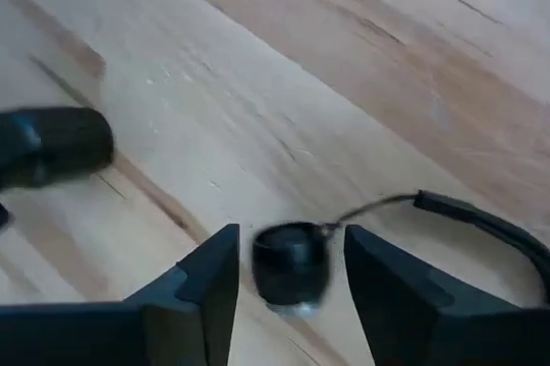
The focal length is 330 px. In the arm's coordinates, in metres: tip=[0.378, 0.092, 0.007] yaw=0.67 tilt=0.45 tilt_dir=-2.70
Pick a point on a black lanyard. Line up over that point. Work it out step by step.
Black lanyard: pixel (505, 232)
Going straight down, the gripper lands at: (318, 217)
Gap right in the image: about 0.061 m
Gap up in the image: about 0.005 m (measured in the arm's xy plane; from this camera angle, the point appears below the landing spot)
Image right, in the arm's axes = (cos(yaw), sin(yaw)) = (cos(0.67), sin(0.67)) = (0.784, 0.621)
Image up, in the arm's axes = (-sin(yaw), cos(yaw)) = (-0.621, 0.784)
Move = gap right * image right + gap up * image up = 0.061 * (0.784, 0.621) + 0.005 * (-0.621, 0.784) = (0.045, 0.042) m
Target = tip + move = (0.378, 0.092) + (0.045, 0.042) = (0.423, 0.134) m
Length of the move = sqrt(0.045^2 + 0.042^2) = 0.062 m
Lined up before the move (within 0.02 m)? 0.062 >= 0.02, so no
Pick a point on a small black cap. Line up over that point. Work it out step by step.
Small black cap: pixel (288, 266)
Going straight down, the gripper lands at: (318, 217)
Gap right in the image: about -0.005 m
Gap up in the image: about -0.015 m
Image right, in the arm's axes = (cos(yaw), sin(yaw)) = (cos(0.67), sin(0.67)) = (0.784, 0.621)
Image up, in the arm's axes = (-sin(yaw), cos(yaw)) = (-0.621, 0.784)
Move = gap right * image right + gap up * image up = -0.005 * (0.784, 0.621) + (-0.015) * (-0.621, 0.784) = (0.005, -0.015) m
Target = tip + move = (0.378, 0.092) + (0.005, -0.015) = (0.383, 0.077) m
Length of the move = sqrt(0.005^2 + (-0.015)^2) = 0.016 m
Lined up before the move (within 0.02 m)? 0.016 < 0.02, so yes
